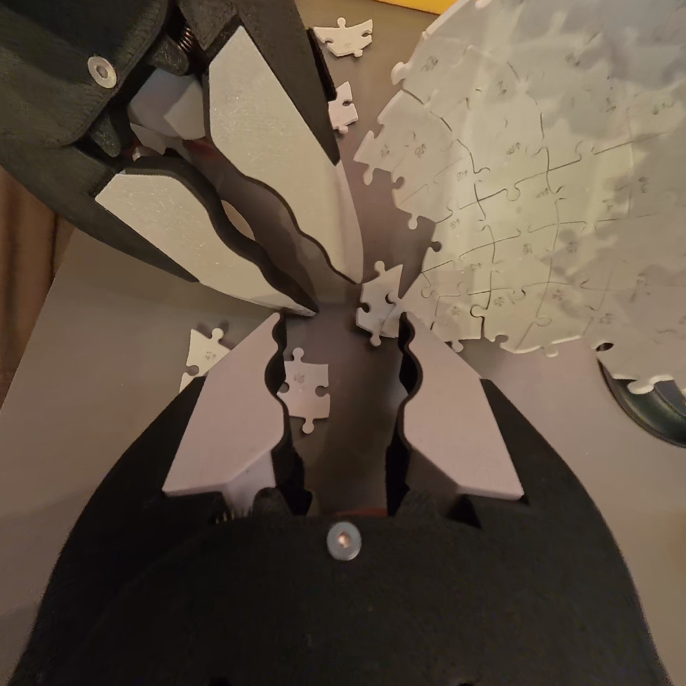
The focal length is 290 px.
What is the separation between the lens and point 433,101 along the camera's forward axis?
10.7 centimetres

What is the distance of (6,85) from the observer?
71 millimetres

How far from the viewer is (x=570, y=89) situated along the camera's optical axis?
95 mm

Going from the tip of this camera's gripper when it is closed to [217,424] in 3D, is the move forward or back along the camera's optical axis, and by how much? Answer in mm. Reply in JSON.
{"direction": "back", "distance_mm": 77}

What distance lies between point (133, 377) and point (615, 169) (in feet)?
0.723

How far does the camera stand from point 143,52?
71 mm

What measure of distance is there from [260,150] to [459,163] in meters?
0.089

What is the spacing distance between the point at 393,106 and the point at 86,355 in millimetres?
180

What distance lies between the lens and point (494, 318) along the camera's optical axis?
149mm

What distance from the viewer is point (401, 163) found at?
0.125 metres

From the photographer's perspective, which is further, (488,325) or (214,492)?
(488,325)

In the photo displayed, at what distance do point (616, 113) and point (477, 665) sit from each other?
0.478 ft

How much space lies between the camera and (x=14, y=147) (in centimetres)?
8.2

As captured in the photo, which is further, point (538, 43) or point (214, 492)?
point (538, 43)

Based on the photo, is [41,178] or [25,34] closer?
[25,34]

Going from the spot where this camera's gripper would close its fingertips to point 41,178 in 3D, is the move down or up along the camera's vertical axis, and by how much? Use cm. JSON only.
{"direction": "up", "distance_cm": 3.5}

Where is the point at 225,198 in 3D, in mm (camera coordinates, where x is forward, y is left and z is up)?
(169, 69, 85)

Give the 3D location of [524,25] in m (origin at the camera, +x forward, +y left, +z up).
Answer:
(0.086, -0.054, 0.095)

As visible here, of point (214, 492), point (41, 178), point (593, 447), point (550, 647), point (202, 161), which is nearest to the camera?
point (550, 647)

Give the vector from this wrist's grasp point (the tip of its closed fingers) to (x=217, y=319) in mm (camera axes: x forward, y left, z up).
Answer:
(1, 68, -2)

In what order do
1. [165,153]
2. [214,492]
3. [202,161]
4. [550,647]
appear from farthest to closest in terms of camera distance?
[202,161] > [165,153] > [214,492] > [550,647]

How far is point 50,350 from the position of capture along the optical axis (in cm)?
14.6

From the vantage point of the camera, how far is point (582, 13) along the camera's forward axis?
3.16 inches

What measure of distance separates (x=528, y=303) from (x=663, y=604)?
15.0cm

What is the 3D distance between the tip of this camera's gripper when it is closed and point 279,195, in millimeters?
67

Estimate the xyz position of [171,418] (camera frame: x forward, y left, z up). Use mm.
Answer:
(77, 46, -20)

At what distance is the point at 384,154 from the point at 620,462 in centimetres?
18.7
